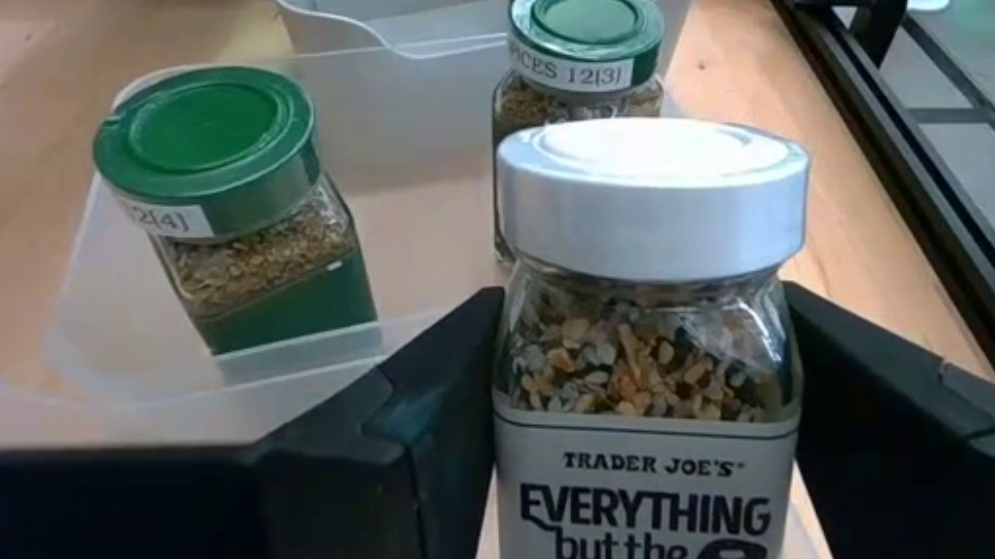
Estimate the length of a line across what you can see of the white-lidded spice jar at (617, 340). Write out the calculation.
True span: about 3.9 cm
Endpoints: (502, 339), (794, 344)
Apparent span = sqrt((794 - 502)^2 + (344 - 339)^2) = 292 px
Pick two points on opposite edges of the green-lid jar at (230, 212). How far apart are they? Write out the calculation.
True span: about 7.0 cm
Endpoints: (183, 75), (275, 339)
Apparent span = sqrt((275 - 183)^2 + (339 - 75)^2) = 280 px
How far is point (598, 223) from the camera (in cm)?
7.5
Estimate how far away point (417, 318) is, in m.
0.20
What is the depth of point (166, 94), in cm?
14.2
